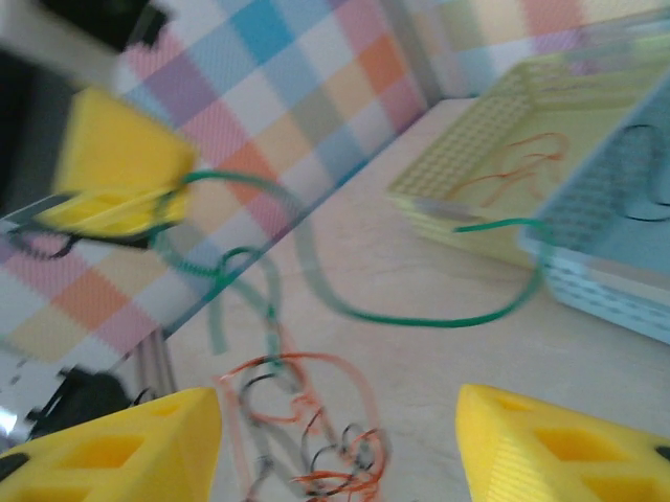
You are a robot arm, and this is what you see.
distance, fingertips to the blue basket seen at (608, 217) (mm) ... 382
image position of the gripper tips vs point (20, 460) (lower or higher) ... higher
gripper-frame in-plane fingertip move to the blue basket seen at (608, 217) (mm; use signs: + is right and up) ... [251, -62]
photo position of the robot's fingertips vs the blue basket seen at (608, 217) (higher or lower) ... lower
